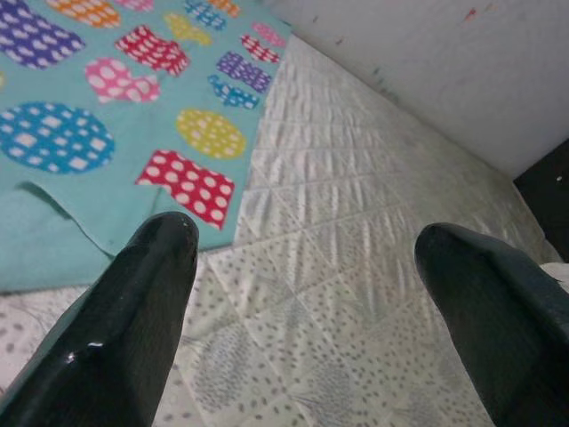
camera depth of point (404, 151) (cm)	115
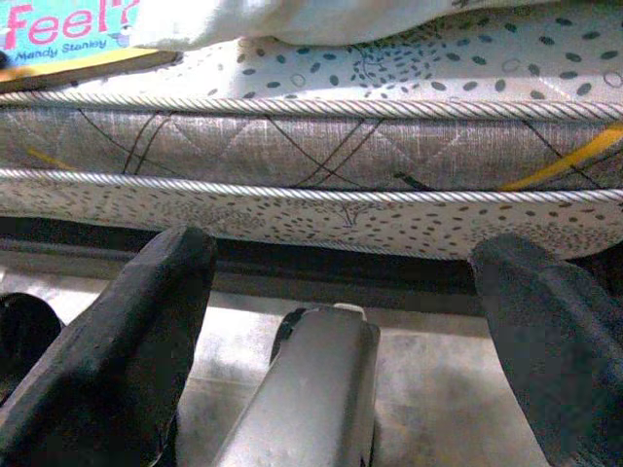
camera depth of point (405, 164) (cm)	25
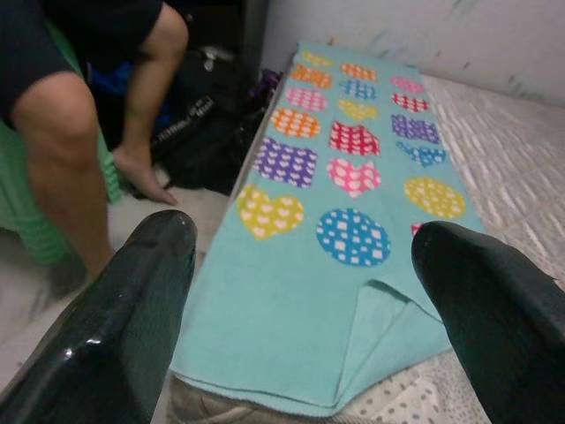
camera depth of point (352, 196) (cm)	70
